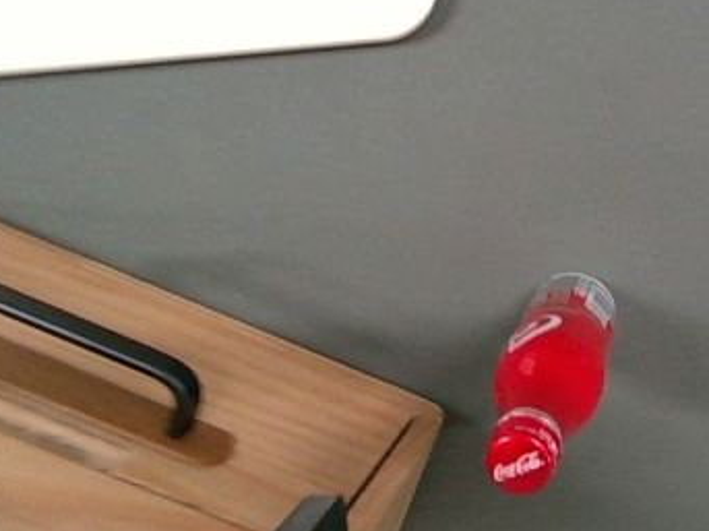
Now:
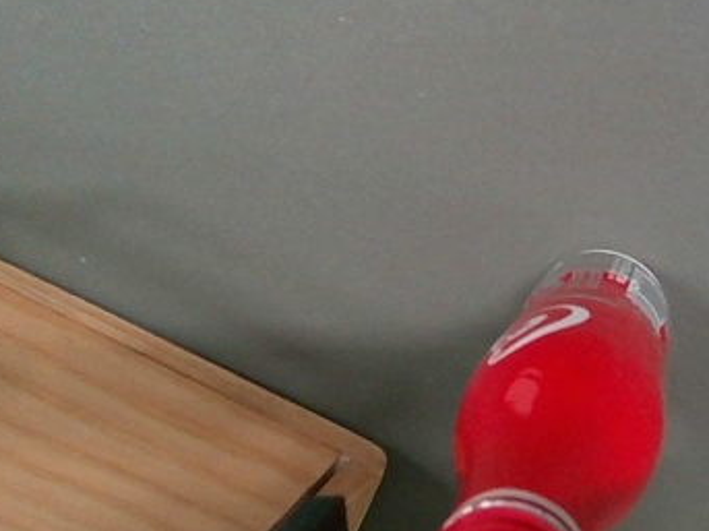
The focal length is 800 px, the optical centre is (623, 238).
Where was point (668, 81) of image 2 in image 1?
[606, 167]
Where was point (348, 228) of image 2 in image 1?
[409, 268]
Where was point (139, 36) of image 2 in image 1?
[270, 155]
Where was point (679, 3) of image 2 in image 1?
[609, 119]
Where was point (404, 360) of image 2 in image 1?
[449, 349]
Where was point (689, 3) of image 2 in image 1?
[615, 118]
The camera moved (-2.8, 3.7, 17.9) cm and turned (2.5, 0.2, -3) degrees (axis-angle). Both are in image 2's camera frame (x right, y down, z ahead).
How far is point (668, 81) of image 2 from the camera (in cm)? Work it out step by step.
Same point in image 1: (606, 167)
Lens distortion: small
With the camera's turn undone = (606, 167) rotated by (-2.5, -0.2, 3) degrees = (606, 201)
Disparity in y = 201 − 81 = 120 px
Pixels from centre = 201 − 238 = -37 px
Depth = (focal length × move down − pixels from centre × move ahead) / disparity = (800 × 3.7 − (-37) × 17.9) / 120 = (2960 − (-662.3)) / 120 = 3622.3 / 120 = 30.2 cm
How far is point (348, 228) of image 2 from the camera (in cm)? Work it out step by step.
Same point in image 1: (409, 268)
Lens distortion: small
With the camera's turn undone = (409, 268) rotated by (-2.5, -0.2, 3) degrees = (403, 292)
Disparity in y = 292 − 228 = 64 px
Pixels from centre = 292 − 238 = 54 px
Depth = (focal length × move down − pixels from centre × move ahead) / disparity = (800 × 3.7 − 54 × 17.9) / 64 = (2960 − 966.6) / 64 = 1993.4 / 64 = 31.1 cm
